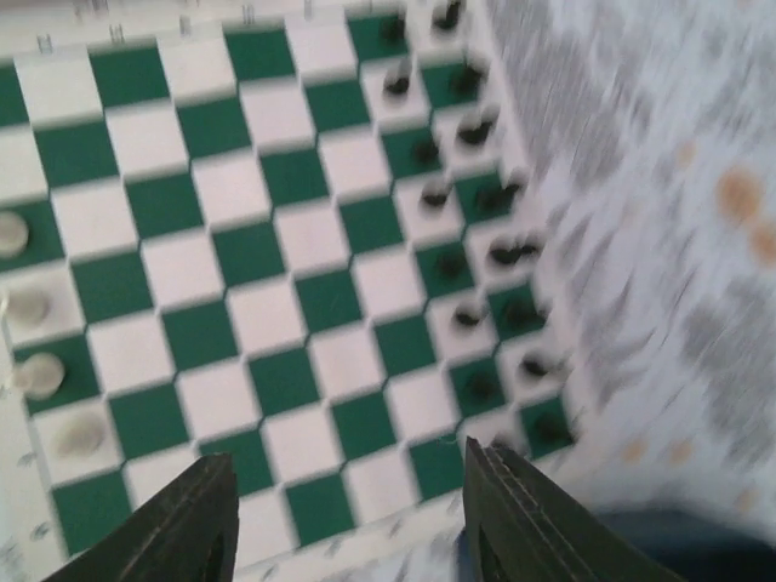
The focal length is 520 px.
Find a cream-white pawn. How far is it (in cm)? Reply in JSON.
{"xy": [36, 375], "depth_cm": 26.0}
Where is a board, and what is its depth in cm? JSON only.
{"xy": [294, 324], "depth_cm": 29.5}
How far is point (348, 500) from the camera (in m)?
0.29
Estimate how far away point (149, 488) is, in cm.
27.3
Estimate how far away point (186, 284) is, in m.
0.28
